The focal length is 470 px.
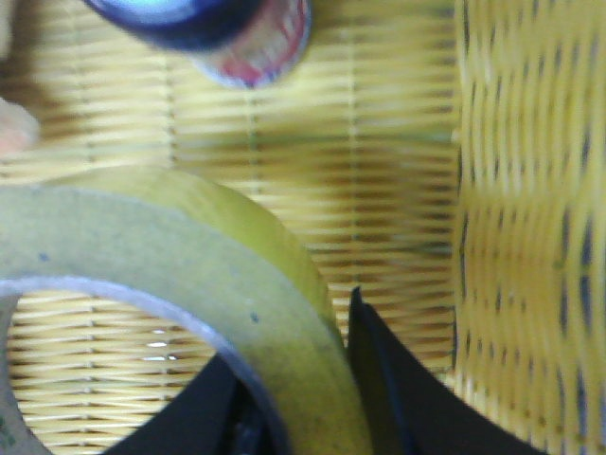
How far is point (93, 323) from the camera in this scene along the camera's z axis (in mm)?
197

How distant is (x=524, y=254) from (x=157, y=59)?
15.0cm

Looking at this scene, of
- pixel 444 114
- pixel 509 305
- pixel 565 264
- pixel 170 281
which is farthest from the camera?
pixel 444 114

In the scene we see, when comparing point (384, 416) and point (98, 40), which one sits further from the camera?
point (98, 40)

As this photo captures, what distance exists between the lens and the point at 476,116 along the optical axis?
166 mm

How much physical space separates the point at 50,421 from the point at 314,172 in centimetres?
15.1

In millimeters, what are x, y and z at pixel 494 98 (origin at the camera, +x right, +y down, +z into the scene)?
(65, -39, 157)

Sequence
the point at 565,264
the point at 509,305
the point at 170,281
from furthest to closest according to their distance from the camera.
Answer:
the point at 509,305 → the point at 565,264 → the point at 170,281

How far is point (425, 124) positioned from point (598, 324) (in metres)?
0.089

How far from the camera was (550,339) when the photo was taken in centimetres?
13.6

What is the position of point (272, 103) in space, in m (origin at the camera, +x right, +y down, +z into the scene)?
(-0.011, -0.044, 0.183)

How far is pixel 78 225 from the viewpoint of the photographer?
72 millimetres

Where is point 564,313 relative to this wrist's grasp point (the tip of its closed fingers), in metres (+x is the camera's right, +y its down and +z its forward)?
(0.070, -0.005, 0.014)

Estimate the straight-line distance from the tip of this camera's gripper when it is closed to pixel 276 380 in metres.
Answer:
0.040

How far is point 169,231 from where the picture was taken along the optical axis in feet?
0.240

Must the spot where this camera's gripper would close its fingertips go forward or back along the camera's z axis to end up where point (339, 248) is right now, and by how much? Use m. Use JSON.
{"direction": "forward", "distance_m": 0.067}

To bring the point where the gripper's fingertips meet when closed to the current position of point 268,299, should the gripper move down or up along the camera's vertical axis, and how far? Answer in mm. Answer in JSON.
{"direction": "up", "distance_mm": 19}

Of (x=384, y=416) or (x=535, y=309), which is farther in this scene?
(x=535, y=309)

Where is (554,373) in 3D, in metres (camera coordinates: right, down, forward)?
(0.073, 0.045, 0.135)

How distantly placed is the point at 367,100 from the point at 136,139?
0.305 feet

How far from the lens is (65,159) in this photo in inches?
7.49

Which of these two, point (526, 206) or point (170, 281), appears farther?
point (526, 206)

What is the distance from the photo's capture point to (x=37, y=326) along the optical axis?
198 millimetres

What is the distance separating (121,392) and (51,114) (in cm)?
11.7

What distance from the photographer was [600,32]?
4.56 inches

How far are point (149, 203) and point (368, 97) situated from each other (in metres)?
0.125

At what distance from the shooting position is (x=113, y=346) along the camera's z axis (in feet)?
0.641
